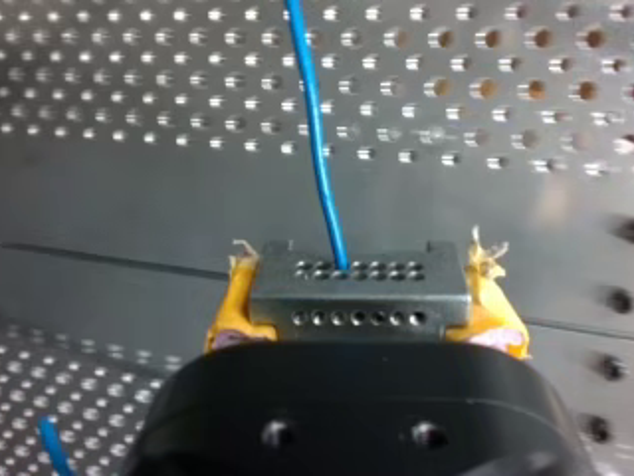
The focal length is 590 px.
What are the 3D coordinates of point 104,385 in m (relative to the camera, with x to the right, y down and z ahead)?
(-0.128, 0.089, 0.368)

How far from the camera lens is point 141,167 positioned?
328 millimetres

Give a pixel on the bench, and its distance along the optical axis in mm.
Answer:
(535, 90), 244 mm

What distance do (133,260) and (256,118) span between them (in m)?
0.113

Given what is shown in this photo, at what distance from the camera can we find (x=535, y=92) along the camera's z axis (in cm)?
24.4

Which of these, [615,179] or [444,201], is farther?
[444,201]

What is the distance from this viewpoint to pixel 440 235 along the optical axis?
27.0 centimetres

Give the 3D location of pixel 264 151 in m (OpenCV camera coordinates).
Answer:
(-0.026, -0.043, 0.297)

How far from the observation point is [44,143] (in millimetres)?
350

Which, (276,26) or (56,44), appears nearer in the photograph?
(276,26)

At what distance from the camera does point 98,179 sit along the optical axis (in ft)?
1.118

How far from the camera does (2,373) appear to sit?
0.401m

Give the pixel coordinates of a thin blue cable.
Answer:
(317,141)

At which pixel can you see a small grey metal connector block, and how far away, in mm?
(355, 292), 116 mm

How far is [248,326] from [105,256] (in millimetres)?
253

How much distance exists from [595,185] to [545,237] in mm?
29

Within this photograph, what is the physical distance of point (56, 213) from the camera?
357mm

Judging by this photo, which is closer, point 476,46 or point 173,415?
point 173,415

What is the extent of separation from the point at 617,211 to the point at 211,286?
0.204 metres

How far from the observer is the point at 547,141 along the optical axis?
24.5cm
